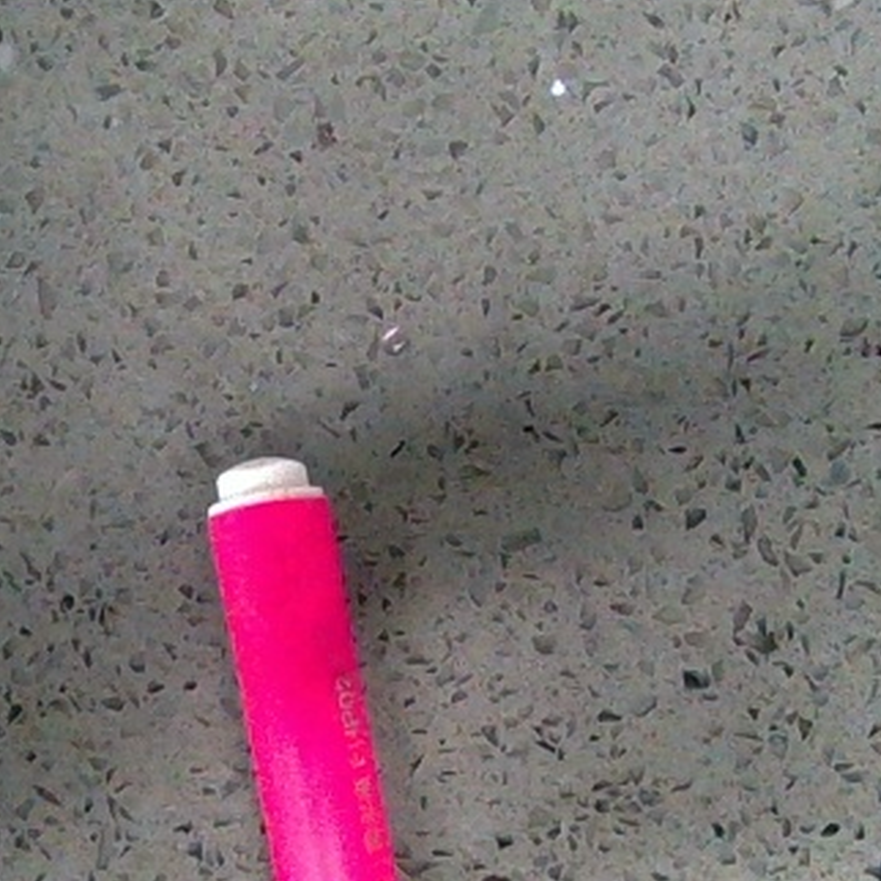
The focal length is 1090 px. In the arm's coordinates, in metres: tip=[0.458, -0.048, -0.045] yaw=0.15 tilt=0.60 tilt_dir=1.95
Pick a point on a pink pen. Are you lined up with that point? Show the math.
Pink pen: at (269, 523)
Where the gripper would land if it went straight down: (438, 782)
Gap right in the picture ≈ -0.020 m
Gap up in the picture ≈ 0.032 m
Picture right, in the arm's axes = (cos(yaw), sin(yaw)) = (cos(0.15), sin(0.15)) = (0.989, 0.149)
Picture up, in the arm's axes = (-sin(yaw), cos(yaw)) = (-0.149, 0.989)
Move = gap right × picture right + gap up × picture up = -0.020 × (0.989, 0.149) + 0.032 × (-0.149, 0.989) = (-0.025, 0.029) m
New position = tip + move = (0.458, -0.048) + (-0.025, 0.029) = (0.433, -0.019) m
Length of the move = √((-0.025)² + 0.029²) = 0.038 m
Lined up (within 0.02 m)? 0.038 ≥ 0.02, so no
